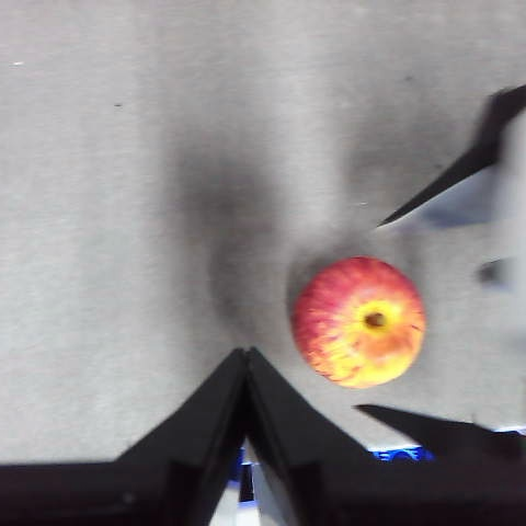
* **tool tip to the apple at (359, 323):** 7 inches.
